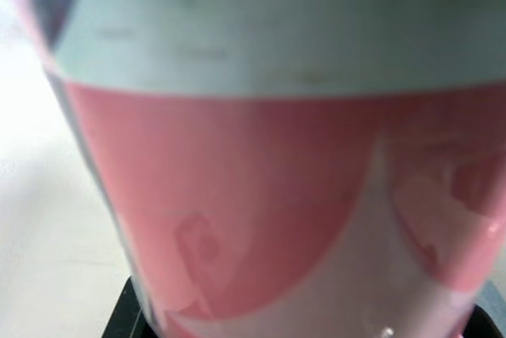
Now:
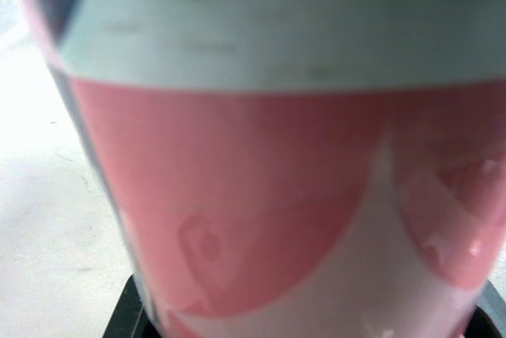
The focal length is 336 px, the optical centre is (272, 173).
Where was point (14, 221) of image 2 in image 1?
[68, 189]
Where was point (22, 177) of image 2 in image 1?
[63, 155]
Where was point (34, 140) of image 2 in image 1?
[63, 123]
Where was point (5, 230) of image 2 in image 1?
[64, 196]
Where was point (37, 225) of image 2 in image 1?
[87, 190]
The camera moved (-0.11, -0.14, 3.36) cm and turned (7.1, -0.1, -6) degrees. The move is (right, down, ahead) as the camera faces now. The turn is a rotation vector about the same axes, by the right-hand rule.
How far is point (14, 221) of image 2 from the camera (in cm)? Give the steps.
In image 1: (68, 189)
Lens distortion: small
Corrected for the turn = (68, 189) rotated by (-7.1, 0.1, 6) degrees = (64, 209)
Shift in x = 64 - 14 = 50 px
Pixels from centre = 64 - 272 = -208 px
Depth = (focal length * move right - pixels from centre * move ahead) / shift = (336 * (-0.11) - (-208) * 3.36) / 50 = (-36.96 - (-698.88)) / 50 = 661.92 / 50 = 13.2 cm
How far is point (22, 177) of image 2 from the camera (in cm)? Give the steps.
In image 1: (63, 155)
Lens distortion: small
Corrected for the turn = (63, 155) rotated by (-7.1, 0.1, 6) degrees = (65, 175)
Shift in x = 65 - 22 = 43 px
Pixels from centre = 65 - 272 = -207 px
Depth = (focal length * move right - pixels from centre * move ahead) / shift = (336 * (-0.11) - (-207) * 3.36) / 43 = (-36.96 - (-695.52)) / 43 = 658.56 / 43 = 15.3 cm
